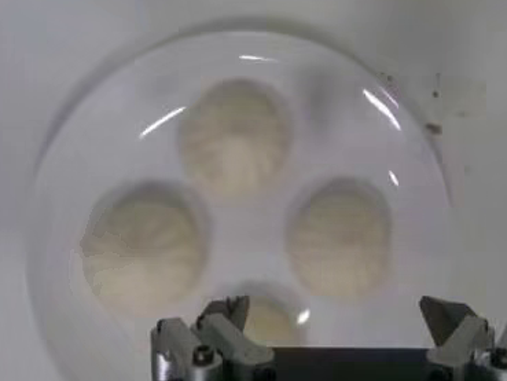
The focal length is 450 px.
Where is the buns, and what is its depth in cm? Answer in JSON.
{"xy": [235, 134], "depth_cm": 34.9}
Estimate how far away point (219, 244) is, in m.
0.349
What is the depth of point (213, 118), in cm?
34.4
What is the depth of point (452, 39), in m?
0.397
